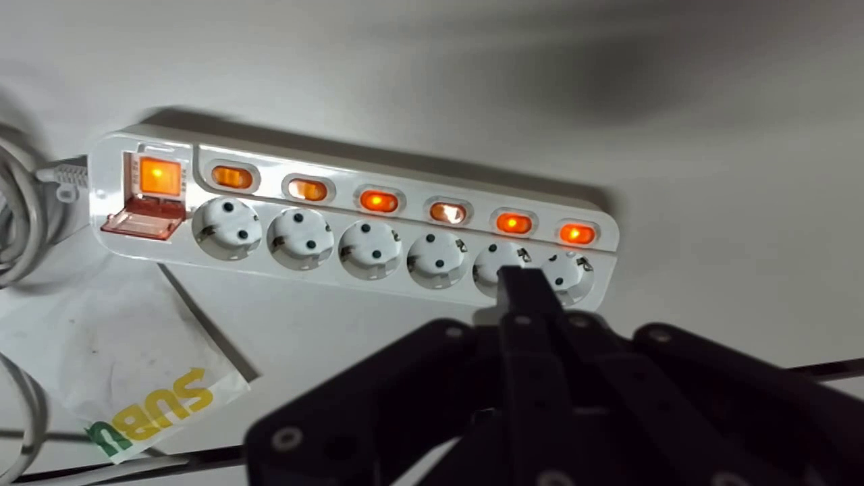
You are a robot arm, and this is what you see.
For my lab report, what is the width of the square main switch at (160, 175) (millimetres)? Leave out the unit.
23

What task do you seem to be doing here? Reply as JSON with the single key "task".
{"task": "operating the switches on a power strip"}

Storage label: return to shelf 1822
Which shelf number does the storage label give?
Shelf 1822

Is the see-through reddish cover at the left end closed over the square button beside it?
No, the cover is flipped open.

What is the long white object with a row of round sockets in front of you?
A power strip

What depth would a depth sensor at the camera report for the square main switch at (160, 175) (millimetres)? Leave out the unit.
280

